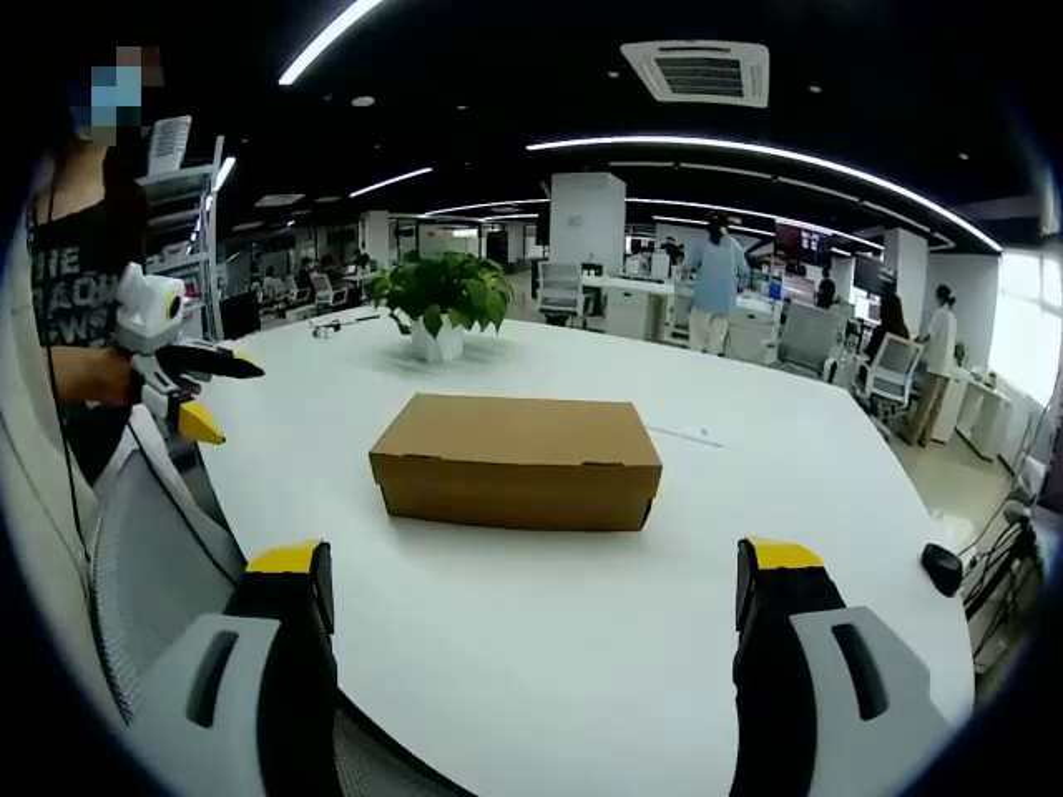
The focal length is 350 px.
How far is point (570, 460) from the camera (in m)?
0.33
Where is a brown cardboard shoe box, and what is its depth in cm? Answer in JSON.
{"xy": [470, 460], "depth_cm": 32.4}
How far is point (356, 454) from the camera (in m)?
0.48
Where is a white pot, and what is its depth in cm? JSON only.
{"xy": [444, 347], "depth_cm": 87.8}
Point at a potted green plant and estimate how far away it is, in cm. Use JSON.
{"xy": [452, 291], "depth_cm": 78.7}
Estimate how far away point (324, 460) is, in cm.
45.5
